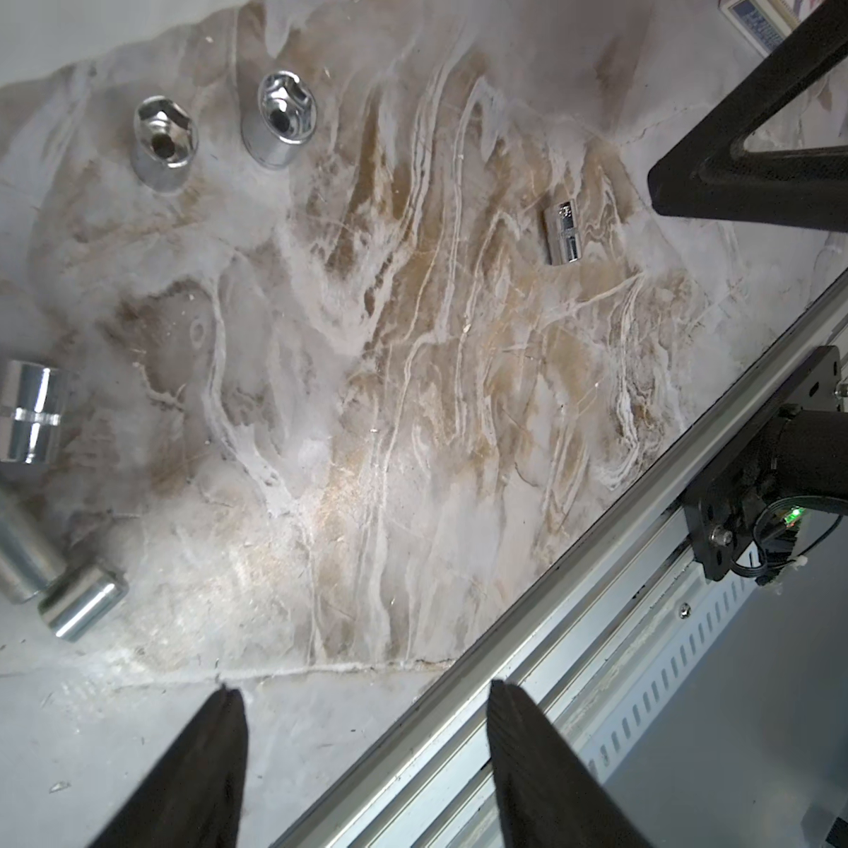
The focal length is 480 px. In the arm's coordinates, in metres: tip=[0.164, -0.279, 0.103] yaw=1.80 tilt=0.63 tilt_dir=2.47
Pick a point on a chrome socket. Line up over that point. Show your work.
Chrome socket: at (280, 116)
Spot straight below the gripper: (246, 566)
Error right in the image ≈ 0.010 m
Error up in the image ≈ 0.141 m
Image right, in the arm's axes = (cos(yaw), sin(yaw)) = (cos(1.80), sin(1.80)) = (-0.227, 0.974)
Image up, in the arm's axes = (-sin(yaw), cos(yaw)) = (-0.974, -0.227)
Move = error right * image right + error up * image up = 0.010 * (-0.227, 0.974) + 0.141 * (-0.974, -0.227) = (-0.140, -0.022) m
Target = tip + move = (0.164, -0.279) + (-0.140, -0.022) = (0.024, -0.301) m
Length of the move = sqrt((-0.140)^2 + (-0.022)^2) = 0.142 m
Already lined up (within 0.02 m)? 0.142 >= 0.02, so no
